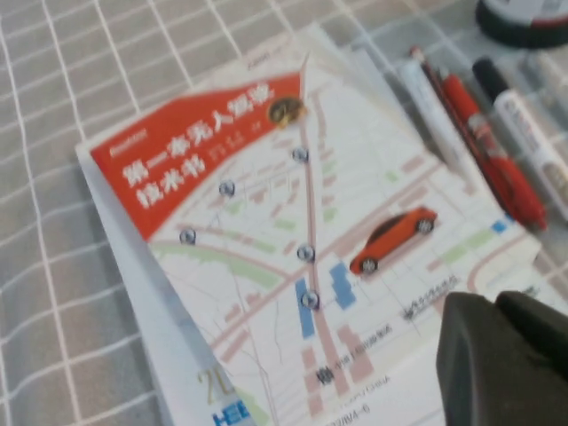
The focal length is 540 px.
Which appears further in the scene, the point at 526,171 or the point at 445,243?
the point at 526,171

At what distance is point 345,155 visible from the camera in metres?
0.338

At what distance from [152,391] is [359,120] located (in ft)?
0.697

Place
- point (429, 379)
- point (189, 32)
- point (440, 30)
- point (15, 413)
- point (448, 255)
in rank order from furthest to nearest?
point (189, 32)
point (440, 30)
point (15, 413)
point (448, 255)
point (429, 379)

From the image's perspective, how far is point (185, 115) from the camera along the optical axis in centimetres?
38.0

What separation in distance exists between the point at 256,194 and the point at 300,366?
111 mm

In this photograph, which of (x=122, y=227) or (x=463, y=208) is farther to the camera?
(x=122, y=227)

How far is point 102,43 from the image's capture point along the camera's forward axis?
0.489m

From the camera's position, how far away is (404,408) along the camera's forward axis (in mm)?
260

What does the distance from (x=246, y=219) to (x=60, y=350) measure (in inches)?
5.68

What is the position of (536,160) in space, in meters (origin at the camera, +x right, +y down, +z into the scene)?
(0.161, -0.037, 0.338)

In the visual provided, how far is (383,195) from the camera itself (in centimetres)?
31.8

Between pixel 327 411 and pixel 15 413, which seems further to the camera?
pixel 15 413

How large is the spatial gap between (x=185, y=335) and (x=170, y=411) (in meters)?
0.042

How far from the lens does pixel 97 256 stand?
1.240 feet

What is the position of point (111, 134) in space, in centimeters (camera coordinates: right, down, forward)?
(-12.4, -6.4, 40.1)

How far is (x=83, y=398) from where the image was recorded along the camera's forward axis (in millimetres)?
326

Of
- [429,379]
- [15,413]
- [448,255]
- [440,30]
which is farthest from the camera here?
[440,30]

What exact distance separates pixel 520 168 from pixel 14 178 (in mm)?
372

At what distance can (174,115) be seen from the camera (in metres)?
0.382

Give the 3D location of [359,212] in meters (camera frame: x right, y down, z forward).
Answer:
(0.048, -0.004, 0.316)

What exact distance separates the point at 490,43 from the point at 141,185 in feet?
0.906

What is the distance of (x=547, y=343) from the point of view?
9.1 centimetres
